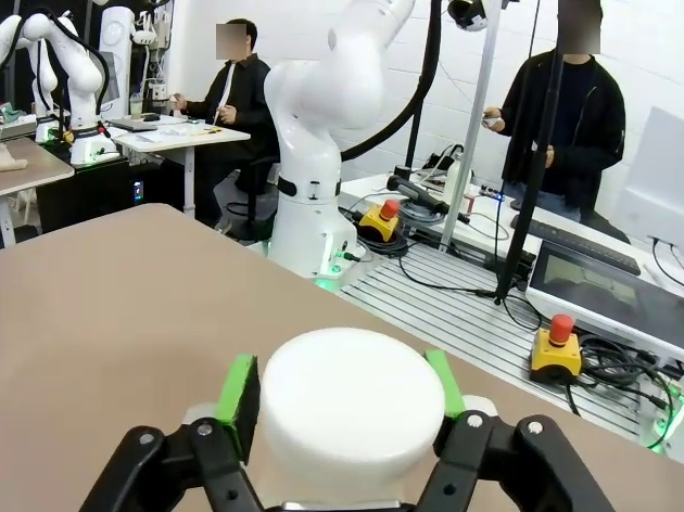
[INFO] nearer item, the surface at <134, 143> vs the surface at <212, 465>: the surface at <212, 465>
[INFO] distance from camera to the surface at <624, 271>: 86.0 centimetres
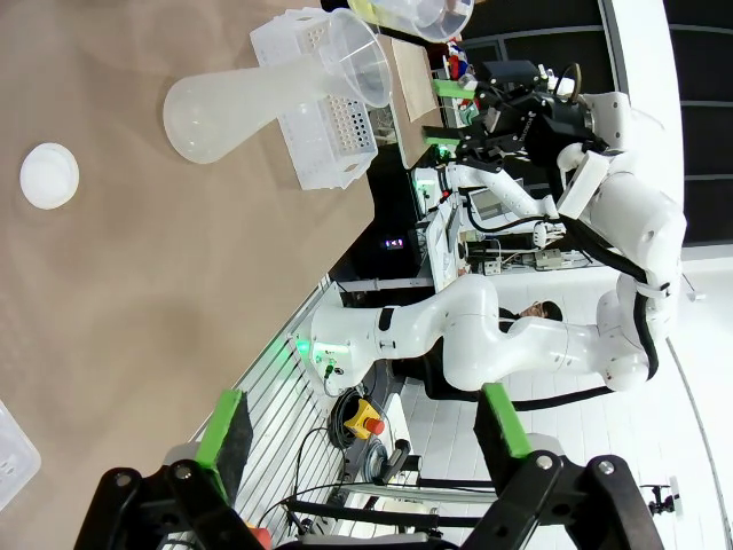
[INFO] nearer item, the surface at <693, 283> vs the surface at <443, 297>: the surface at <443, 297>
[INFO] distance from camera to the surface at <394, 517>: 59.2 centimetres
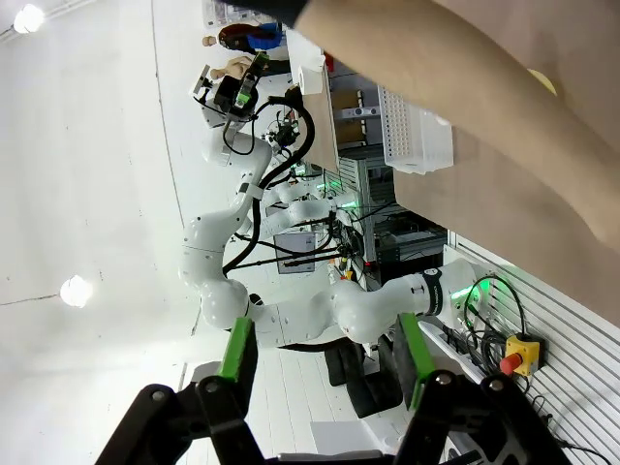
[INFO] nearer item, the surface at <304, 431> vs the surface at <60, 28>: the surface at <304, 431>
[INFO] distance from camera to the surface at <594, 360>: 47.2 centimetres
